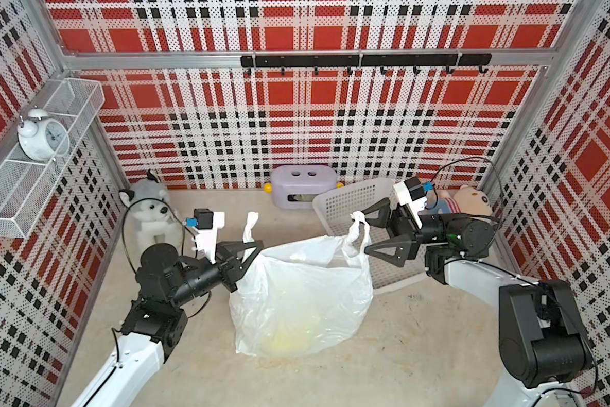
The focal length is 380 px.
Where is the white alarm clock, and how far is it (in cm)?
(40, 137), 70.9 cm
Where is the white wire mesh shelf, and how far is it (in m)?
(45, 145), 0.712 m
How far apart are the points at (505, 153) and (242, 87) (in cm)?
79.1
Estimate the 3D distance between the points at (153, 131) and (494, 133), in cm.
99.9
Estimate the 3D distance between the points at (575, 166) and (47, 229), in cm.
124.7
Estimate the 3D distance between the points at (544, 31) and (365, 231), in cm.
68.3
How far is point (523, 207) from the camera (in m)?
1.086
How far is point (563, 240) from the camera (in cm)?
92.9
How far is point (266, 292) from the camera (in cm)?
74.3
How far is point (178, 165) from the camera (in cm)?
120.9
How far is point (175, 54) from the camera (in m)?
0.917
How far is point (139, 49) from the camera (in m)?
0.899
